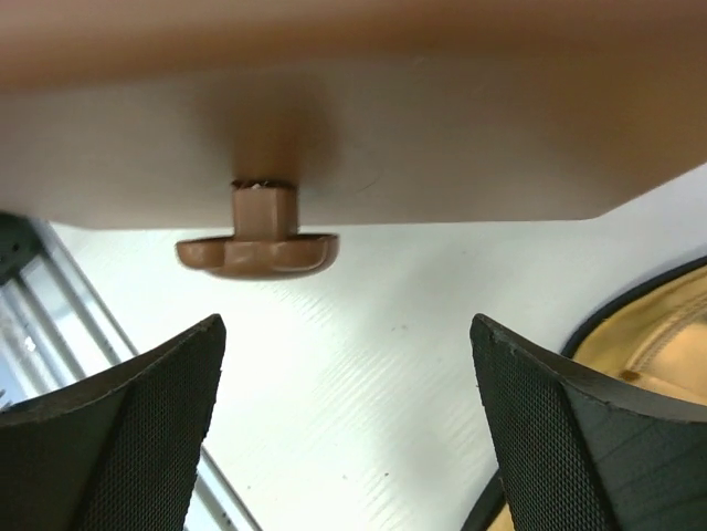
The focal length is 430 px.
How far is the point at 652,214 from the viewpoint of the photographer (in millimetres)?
286

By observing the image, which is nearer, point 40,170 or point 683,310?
point 40,170

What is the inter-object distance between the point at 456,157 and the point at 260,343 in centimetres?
22.3

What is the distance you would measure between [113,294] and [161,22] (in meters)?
0.31

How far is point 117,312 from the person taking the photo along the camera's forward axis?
0.34 m

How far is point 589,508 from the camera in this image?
0.251 feet

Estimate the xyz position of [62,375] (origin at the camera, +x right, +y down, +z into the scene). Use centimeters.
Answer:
(-22.9, 8.6, 33.8)

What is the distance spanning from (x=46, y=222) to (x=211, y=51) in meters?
0.36

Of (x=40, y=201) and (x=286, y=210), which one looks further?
(x=40, y=201)

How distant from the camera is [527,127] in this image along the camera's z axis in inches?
4.74

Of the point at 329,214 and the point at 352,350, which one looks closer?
the point at 329,214

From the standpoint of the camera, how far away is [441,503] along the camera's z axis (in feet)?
0.92

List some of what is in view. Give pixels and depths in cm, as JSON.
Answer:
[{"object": "brown knob", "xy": [257, 246], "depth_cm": 14.6}]

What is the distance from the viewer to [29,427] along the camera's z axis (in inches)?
2.41

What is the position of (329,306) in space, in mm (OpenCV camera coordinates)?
(-16, 29, 312)

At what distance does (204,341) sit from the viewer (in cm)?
12.8

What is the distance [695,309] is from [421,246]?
6.40 inches

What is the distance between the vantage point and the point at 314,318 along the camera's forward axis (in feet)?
1.03
